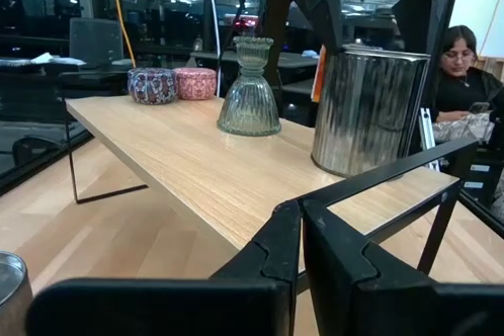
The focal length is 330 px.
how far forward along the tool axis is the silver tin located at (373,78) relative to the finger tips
4.8 inches.
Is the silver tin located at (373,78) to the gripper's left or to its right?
Right.
